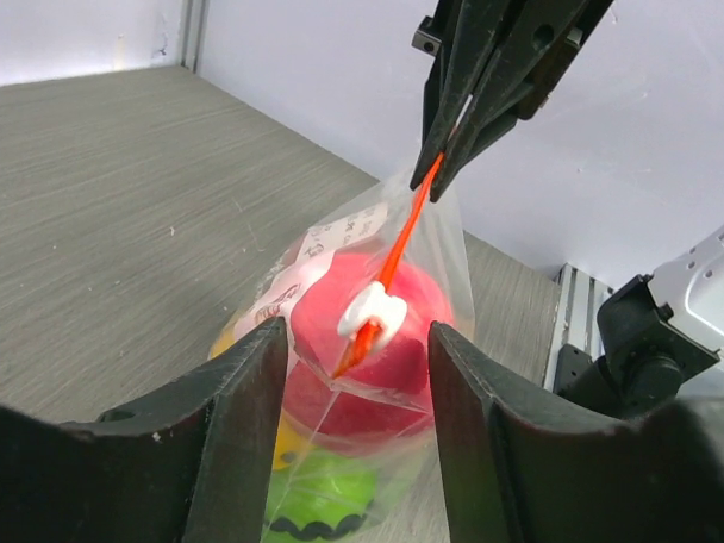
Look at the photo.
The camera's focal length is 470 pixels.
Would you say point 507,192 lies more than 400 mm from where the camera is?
Yes.
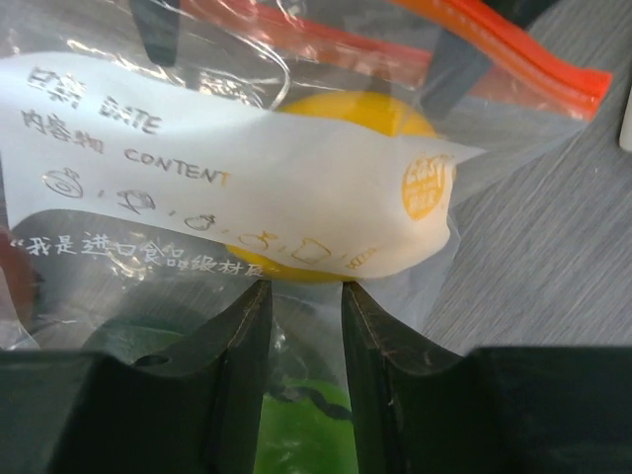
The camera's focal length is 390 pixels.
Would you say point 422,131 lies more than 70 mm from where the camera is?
Yes.
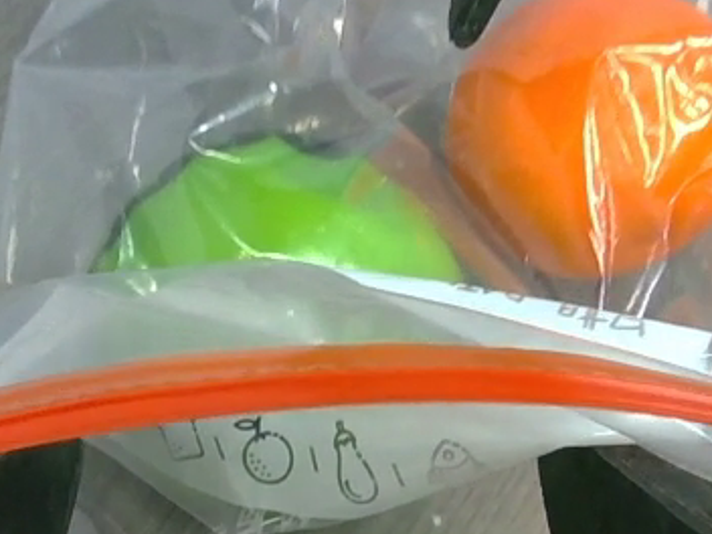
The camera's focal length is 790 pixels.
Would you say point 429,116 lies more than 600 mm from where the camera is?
No.
